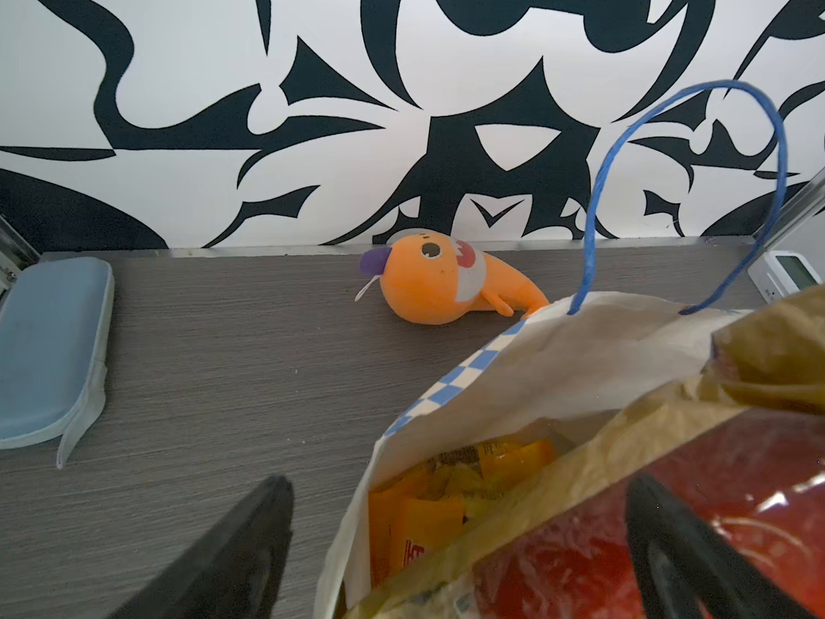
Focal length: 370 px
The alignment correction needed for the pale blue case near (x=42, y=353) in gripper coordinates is 37.6cm to the left and 11.6cm down.
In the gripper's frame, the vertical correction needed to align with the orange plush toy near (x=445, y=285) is 9.1cm down.
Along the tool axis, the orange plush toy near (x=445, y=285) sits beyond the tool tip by 29.7cm.
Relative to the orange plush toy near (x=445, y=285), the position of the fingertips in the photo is lower.
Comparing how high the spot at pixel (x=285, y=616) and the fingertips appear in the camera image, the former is lower.
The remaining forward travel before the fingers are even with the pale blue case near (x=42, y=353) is 21.7cm.
